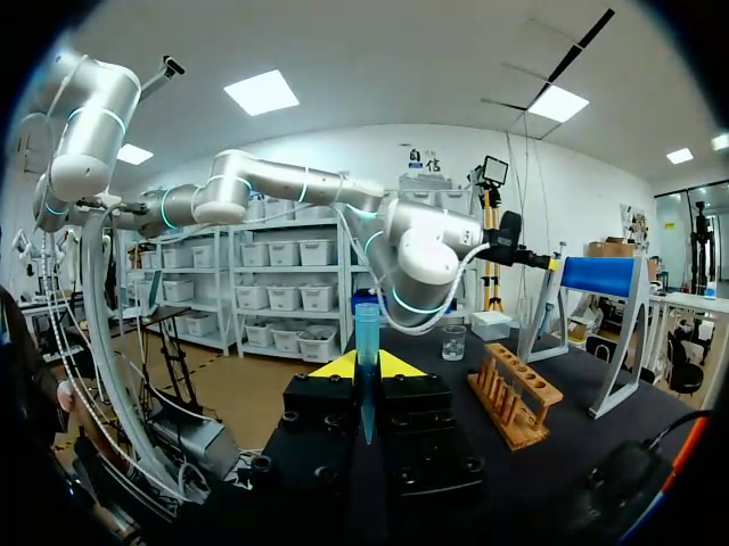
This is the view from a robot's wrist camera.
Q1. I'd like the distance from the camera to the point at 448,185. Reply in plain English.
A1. Its depth is about 8 feet.

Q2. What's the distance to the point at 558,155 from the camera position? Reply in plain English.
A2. Maybe 8 feet.

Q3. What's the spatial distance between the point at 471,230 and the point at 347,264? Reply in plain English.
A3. Around 6 feet, point to point.

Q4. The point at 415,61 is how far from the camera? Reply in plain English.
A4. 5 feet, roughly.

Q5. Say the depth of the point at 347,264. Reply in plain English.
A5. 7 feet or so.

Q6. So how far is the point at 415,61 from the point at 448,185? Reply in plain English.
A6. That's roughly 5 feet.

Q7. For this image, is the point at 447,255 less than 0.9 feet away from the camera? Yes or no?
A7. No

